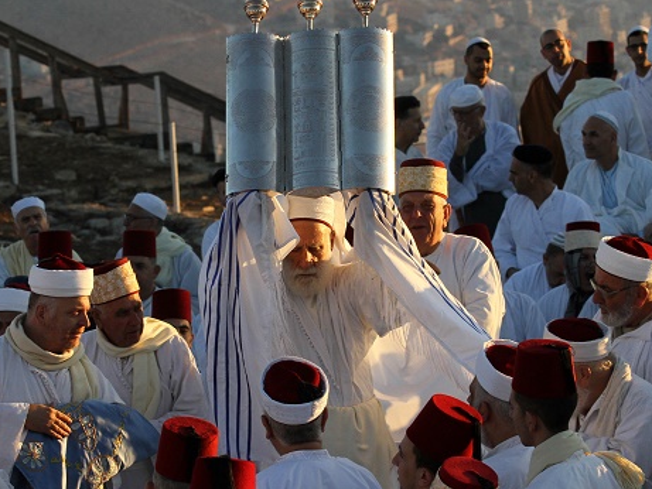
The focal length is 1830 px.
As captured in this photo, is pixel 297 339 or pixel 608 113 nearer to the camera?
pixel 297 339

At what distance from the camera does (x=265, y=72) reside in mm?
6792

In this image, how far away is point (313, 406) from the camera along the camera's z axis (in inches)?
230

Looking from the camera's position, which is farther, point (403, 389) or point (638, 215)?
point (638, 215)

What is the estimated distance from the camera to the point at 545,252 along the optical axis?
32.5 ft

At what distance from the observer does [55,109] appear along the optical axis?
63.9 ft

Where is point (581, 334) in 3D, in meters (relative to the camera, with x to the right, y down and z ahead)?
(0.94, 0.33, 6.72)

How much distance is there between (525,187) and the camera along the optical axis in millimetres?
10517

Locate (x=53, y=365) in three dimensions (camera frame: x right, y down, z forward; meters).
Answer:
(-1.03, 0.45, 6.85)

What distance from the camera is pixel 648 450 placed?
6721 millimetres

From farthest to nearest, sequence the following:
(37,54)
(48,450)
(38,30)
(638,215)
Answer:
1. (38,30)
2. (37,54)
3. (638,215)
4. (48,450)

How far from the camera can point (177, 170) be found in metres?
18.1

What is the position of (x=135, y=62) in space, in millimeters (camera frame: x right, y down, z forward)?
(-4741, -4513, 45416)

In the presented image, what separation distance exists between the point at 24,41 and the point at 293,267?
1531cm

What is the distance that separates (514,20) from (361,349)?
43.7 m

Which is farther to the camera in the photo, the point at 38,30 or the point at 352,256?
the point at 38,30

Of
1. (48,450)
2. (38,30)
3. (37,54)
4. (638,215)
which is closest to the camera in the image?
(48,450)

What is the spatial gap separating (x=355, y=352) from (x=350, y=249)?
1.34 ft

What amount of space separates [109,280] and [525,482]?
2.02 metres

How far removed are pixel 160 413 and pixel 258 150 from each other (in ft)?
3.83

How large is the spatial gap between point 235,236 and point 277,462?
49.3 inches

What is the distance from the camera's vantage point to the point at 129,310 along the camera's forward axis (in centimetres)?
721

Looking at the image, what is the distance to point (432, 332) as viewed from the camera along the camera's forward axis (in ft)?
22.5
